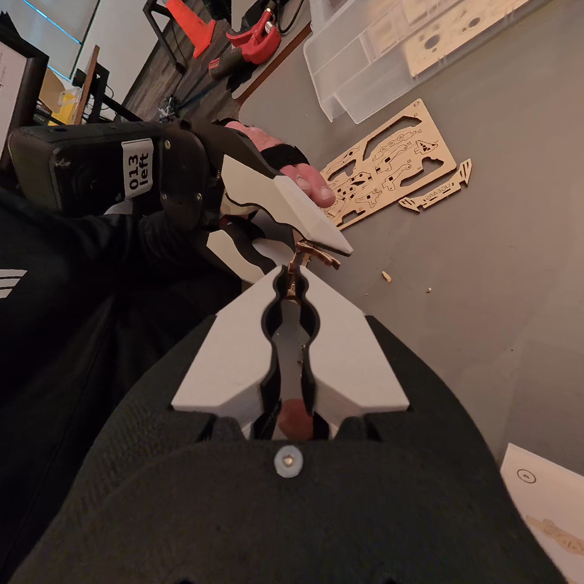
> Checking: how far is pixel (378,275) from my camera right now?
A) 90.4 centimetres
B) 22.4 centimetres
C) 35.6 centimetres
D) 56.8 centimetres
B
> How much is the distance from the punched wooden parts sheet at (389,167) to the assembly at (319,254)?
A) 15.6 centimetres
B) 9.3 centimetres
A
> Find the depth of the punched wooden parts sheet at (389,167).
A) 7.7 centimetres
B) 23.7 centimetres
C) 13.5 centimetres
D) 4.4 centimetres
B
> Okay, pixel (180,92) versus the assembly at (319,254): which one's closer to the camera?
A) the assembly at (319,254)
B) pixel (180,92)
A
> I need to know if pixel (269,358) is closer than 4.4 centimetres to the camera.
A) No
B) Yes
A
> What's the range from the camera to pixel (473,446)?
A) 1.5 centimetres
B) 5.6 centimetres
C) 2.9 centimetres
B
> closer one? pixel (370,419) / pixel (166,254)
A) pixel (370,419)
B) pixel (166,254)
A
